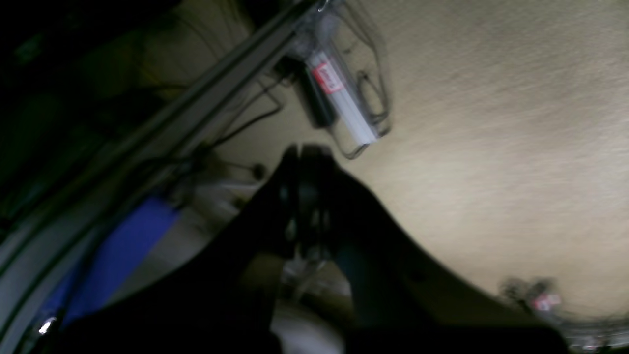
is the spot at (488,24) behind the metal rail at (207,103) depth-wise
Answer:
yes
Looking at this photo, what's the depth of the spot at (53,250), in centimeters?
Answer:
24.9 centimeters
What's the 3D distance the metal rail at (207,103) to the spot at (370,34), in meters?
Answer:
0.406 meters
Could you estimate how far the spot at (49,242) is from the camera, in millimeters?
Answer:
248 millimeters
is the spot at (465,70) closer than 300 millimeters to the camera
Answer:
no
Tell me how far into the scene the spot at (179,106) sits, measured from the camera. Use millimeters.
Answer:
332 millimeters
